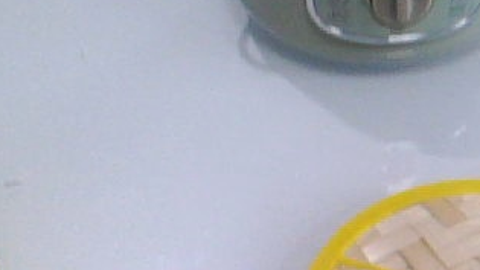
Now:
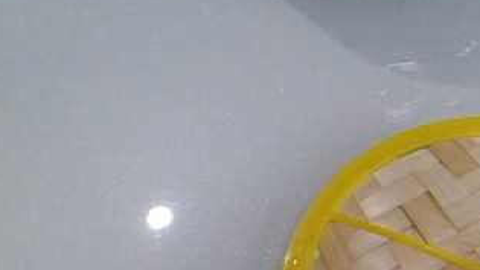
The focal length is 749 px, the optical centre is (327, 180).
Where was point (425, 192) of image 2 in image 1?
[420, 239]
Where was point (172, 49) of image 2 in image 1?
[198, 128]
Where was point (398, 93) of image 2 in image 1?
[396, 164]
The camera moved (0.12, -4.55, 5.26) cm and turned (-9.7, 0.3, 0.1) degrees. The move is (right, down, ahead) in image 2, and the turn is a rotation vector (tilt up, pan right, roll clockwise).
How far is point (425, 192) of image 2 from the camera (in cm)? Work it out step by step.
Match in image 1: (420, 239)
Lens distortion: small
With the camera's turn undone = (420, 239) rotated by (9.7, -0.3, -0.1) degrees = (416, 112)
Disparity in y = 112 - 192 = -80 px
Pixels from centre = 112 - 180 = -68 px
Depth = (focal length × move down - pixels from centre × move ahead) / disparity = (749 × (-4.55) - (-68) × 5.26) / (-80) = (-3407.95 - (-357.68)) / (-80) = -3050.27 / (-80) = 38.1 cm
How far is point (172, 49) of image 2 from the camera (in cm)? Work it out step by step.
Match in image 1: (198, 128)
Lens distortion: small
With the camera's turn undone = (198, 128) rotated by (9.7, -0.3, -0.1) degrees = (190, -2)
Disparity in y = -2 - 49 = -51 px
Pixels from centre = -2 - 180 = -182 px
Depth = (focal length × move down - pixels from centre × move ahead) / disparity = (749 × (-4.55) - (-182) × 5.26) / (-51) = (-3407.95 - (-957.32)) / (-51) = -2450.63 / (-51) = 48.1 cm
